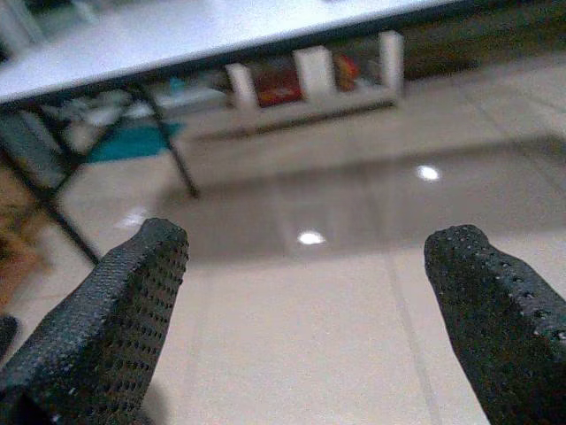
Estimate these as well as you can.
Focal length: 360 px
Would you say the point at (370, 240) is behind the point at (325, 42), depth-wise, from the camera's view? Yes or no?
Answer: Yes.
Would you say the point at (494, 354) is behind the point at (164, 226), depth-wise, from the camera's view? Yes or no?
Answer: No.
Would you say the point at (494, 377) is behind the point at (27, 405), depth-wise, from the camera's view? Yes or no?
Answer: Yes.
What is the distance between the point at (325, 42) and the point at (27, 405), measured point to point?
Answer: Approximately 49.9 cm.
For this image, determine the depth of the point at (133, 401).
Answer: Approximately 7.0 cm.
